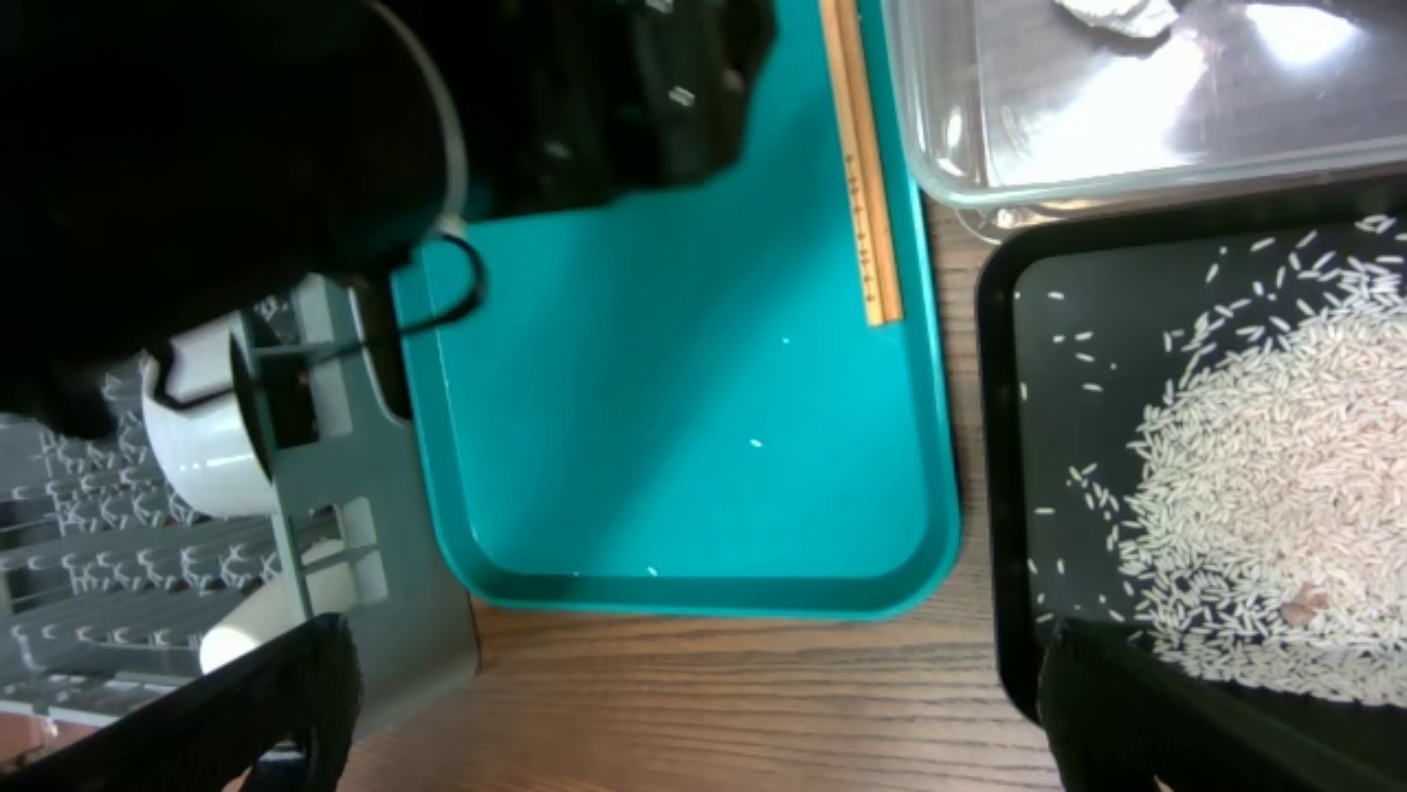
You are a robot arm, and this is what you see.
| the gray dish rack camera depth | 58.7 cm |
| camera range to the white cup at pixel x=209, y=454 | 34.7 cm |
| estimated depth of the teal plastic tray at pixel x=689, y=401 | 35.6 cm |
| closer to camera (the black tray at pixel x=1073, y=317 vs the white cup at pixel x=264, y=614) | The black tray |
